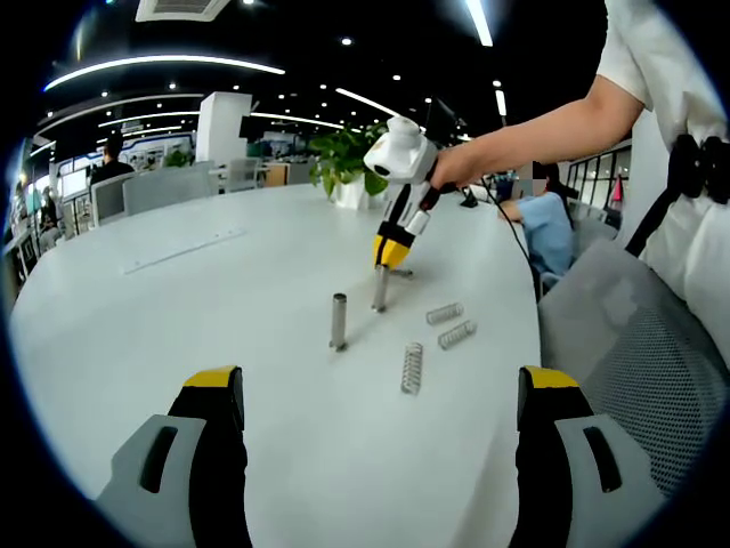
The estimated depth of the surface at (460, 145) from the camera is 10.7 inches.
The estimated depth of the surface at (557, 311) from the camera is 11.0 inches.
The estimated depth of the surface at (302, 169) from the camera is 175.5 inches.
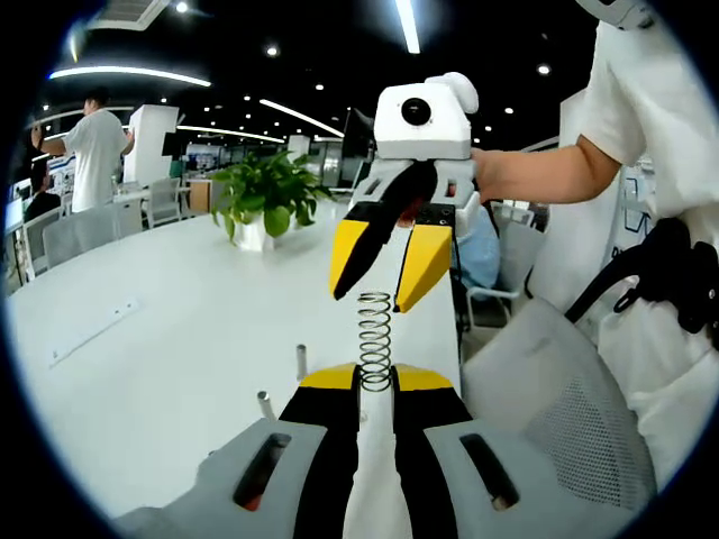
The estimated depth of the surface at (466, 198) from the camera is 5.3 inches.
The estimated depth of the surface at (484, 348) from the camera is 12.0 inches.
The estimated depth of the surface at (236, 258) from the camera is 22.9 inches.
